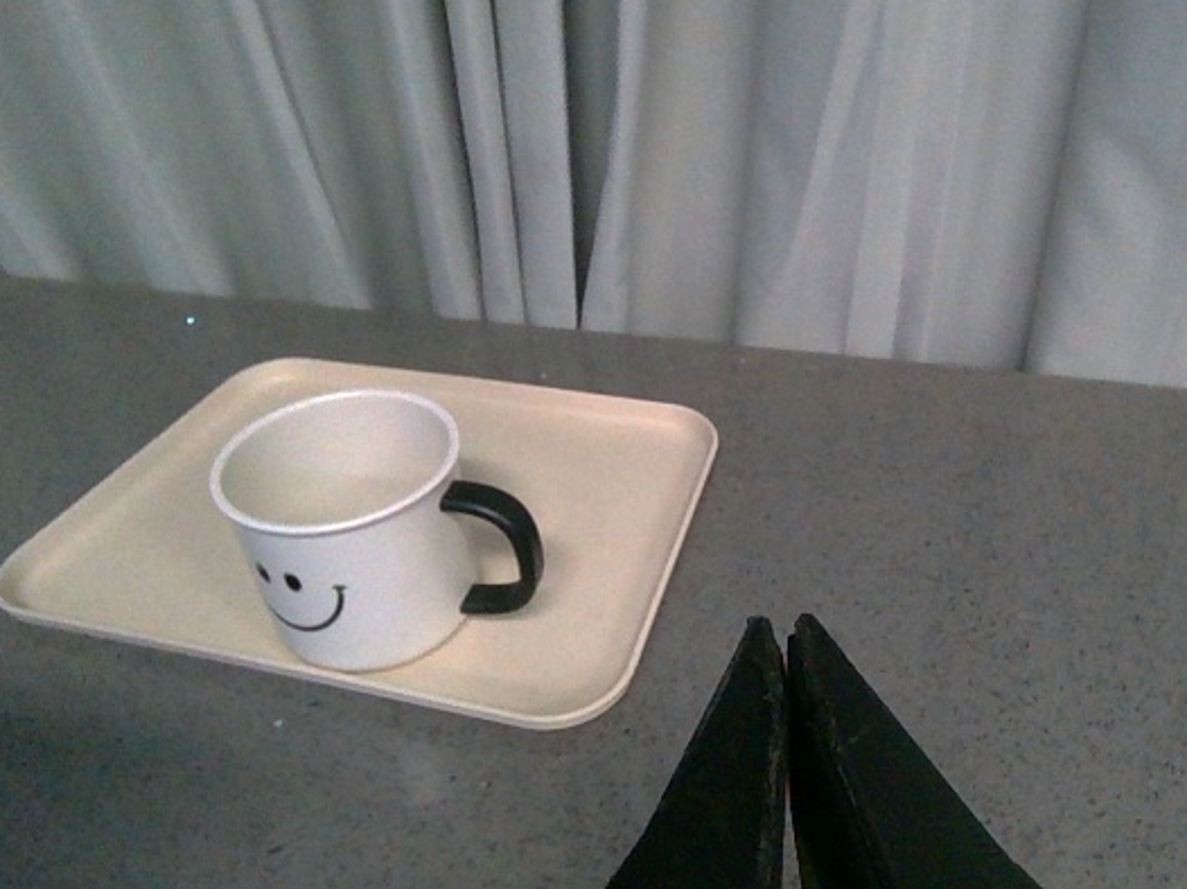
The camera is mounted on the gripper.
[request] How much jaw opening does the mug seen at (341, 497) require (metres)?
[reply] 0.083 metres
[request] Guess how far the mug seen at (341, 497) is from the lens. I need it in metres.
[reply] 0.397 metres
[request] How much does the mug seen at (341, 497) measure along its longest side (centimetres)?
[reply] 11.7 centimetres
